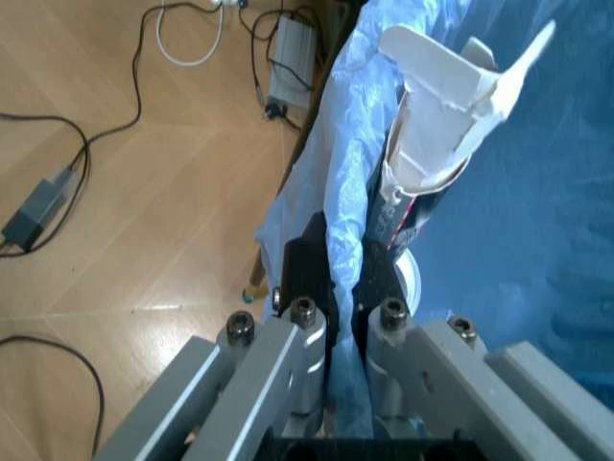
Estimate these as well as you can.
Question: Which is farther from the spot the photo was taken from, point [90, 18] or point [120, 264]?
A: point [90, 18] B: point [120, 264]
Answer: A

Question: Which is farther from the spot the photo was taken from, point [78, 437] or point [256, 84]?
A: point [256, 84] B: point [78, 437]
Answer: A

Question: Which is farther from the spot the photo was taken from, point [124, 282] or point [103, 46]?
A: point [103, 46] B: point [124, 282]
Answer: A

Question: how far away is point [241, 123] from the camera in this shot
A: 4756 millimeters B: 2801 millimeters C: 1650 millimeters D: 972 millimeters
Answer: D

Question: Point [241, 123] to point [78, 437], how far?
A: 725 millimeters B: 1053 millimeters C: 499 millimeters D: 344 millimeters
Answer: A

Question: If I drew a straight line from point [103, 46] to point [256, 84], how long would it be?
A: 1853 millimeters B: 459 millimeters C: 922 millimeters D: 3723 millimeters
Answer: B

